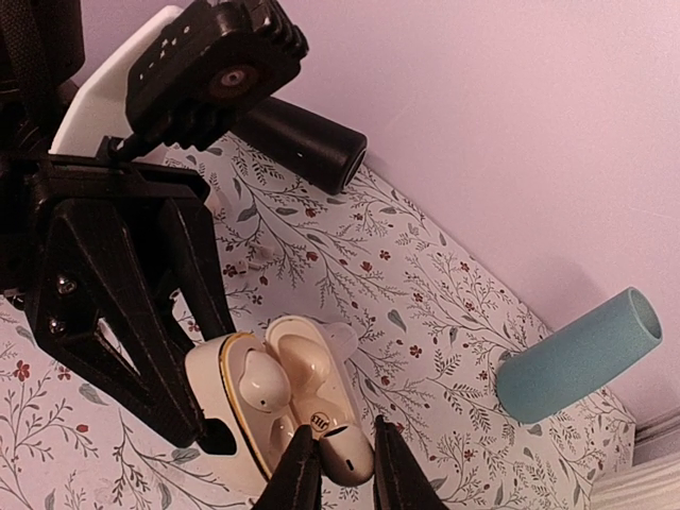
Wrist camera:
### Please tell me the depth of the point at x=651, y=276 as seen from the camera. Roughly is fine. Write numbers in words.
Forty centimetres.

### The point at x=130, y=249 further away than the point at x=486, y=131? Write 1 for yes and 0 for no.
0

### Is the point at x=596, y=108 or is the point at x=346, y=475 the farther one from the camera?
The point at x=596, y=108.

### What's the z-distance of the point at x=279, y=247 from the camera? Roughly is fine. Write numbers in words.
Forty-four centimetres.

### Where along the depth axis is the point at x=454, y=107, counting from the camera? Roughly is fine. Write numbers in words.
Forty-eight centimetres.

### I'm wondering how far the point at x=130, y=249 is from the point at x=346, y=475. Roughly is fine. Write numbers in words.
Nine centimetres.

